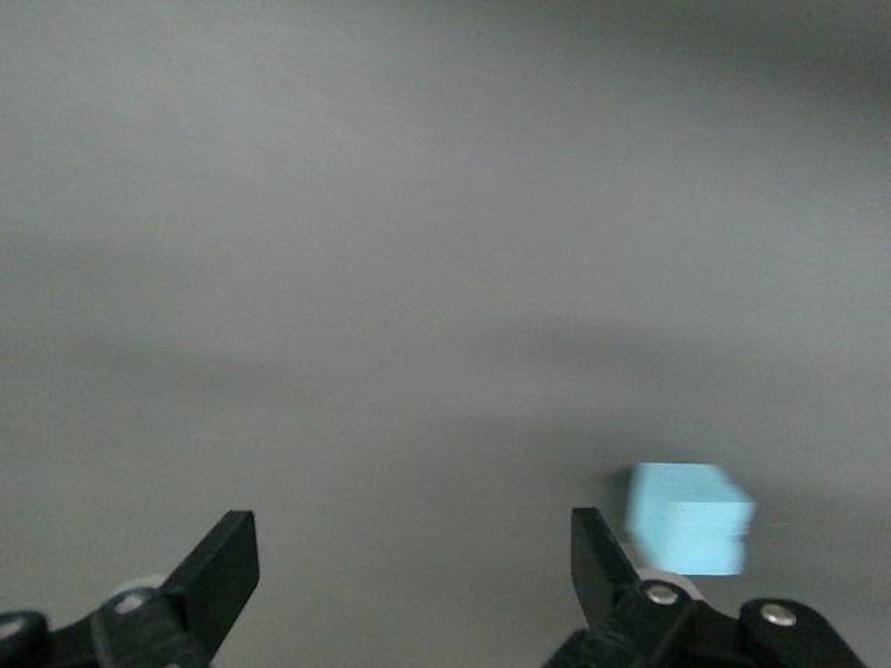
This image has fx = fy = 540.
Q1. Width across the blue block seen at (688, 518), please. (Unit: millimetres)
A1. 89

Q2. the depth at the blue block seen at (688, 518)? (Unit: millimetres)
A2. 393

